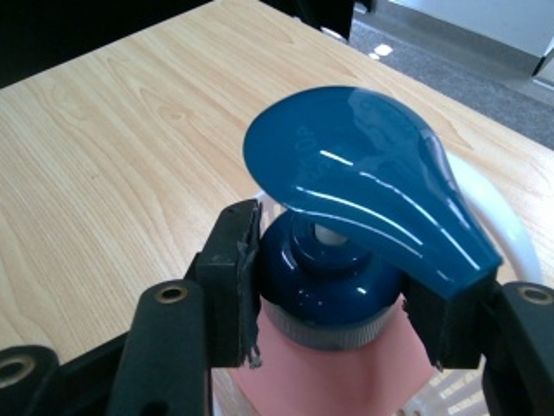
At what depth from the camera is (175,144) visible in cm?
33.1

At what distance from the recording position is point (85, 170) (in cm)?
31.9

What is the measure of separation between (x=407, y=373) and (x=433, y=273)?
0.043 meters

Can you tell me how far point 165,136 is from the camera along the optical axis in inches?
13.35

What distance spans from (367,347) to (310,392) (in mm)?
18

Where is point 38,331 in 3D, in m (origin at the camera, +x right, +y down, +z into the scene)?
(-0.146, 0.076, 0.238)

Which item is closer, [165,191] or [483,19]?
[165,191]

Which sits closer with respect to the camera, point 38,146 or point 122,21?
point 38,146

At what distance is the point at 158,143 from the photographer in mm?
334

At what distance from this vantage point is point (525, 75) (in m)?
1.354

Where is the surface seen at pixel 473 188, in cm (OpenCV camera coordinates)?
(5.0, -0.5, 9.3)

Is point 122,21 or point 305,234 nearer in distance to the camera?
point 305,234

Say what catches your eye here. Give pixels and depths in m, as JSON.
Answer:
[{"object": "pink pump bottle", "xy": [336, 373], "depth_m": 0.091}]

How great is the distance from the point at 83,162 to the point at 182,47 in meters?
0.182

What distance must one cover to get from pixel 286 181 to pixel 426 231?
26 mm

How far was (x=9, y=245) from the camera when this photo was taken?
0.278m

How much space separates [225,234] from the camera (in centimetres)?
8.7

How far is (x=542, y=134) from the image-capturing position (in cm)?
117.3
